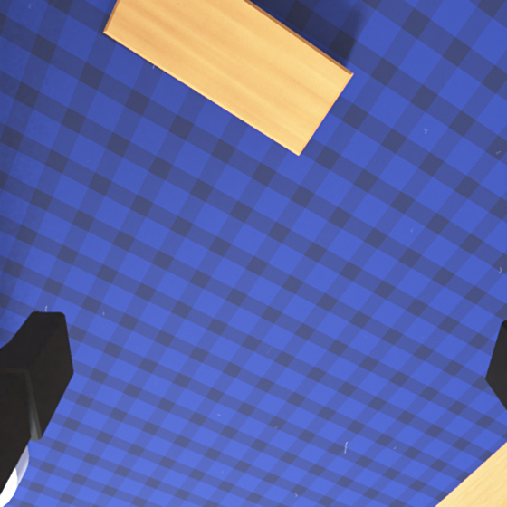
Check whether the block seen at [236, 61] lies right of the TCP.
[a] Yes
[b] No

b

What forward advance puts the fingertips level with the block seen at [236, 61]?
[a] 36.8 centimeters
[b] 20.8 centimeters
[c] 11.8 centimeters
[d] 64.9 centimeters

c

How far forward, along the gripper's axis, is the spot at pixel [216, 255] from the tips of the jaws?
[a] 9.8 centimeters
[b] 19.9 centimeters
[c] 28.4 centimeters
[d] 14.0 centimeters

d

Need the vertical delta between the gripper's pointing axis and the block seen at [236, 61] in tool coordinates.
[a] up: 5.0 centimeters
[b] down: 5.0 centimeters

a

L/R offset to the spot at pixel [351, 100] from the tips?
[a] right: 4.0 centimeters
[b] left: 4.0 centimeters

a

